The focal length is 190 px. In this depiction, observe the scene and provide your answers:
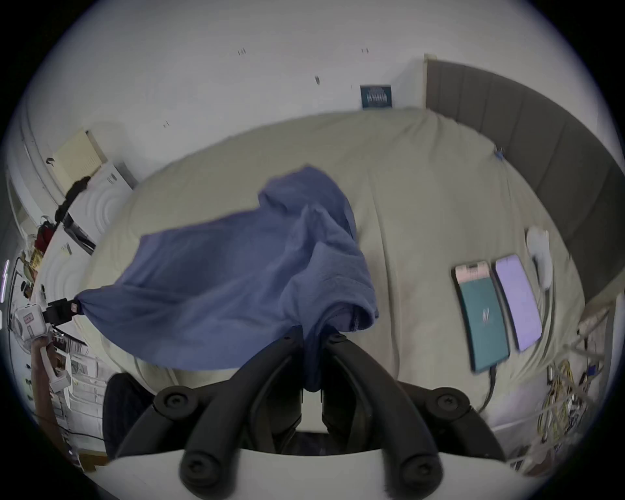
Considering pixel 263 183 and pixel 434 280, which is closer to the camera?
pixel 434 280

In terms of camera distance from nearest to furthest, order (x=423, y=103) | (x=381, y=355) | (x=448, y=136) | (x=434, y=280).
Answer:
(x=381, y=355) < (x=434, y=280) < (x=448, y=136) < (x=423, y=103)

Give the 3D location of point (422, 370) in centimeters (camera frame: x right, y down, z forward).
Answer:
(13.7, 15.0, 17.1)

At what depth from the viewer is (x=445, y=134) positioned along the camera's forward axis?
42.9 cm

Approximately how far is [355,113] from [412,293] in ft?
2.74

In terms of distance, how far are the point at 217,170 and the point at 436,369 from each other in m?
0.77

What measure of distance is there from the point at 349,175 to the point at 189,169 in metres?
0.76

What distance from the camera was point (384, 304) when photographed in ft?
0.75

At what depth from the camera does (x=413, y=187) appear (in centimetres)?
33.3

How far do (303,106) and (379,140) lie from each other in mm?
638

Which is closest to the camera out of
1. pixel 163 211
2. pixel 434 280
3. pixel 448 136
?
pixel 434 280

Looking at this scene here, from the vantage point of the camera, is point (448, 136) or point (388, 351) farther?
point (448, 136)

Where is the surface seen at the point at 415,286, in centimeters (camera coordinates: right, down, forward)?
(14.6, 5.1, 23.3)

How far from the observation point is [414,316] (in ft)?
0.69

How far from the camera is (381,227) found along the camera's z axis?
297mm

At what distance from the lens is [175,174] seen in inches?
28.29

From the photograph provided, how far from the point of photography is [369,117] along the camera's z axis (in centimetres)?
62.7

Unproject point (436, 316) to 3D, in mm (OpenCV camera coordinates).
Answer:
(166, 89, 204)

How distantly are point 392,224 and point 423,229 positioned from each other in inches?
2.17

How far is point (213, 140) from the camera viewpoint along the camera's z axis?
925mm

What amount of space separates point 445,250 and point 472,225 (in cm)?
9.5

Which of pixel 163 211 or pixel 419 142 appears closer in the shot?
pixel 419 142

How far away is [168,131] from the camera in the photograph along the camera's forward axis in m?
0.81
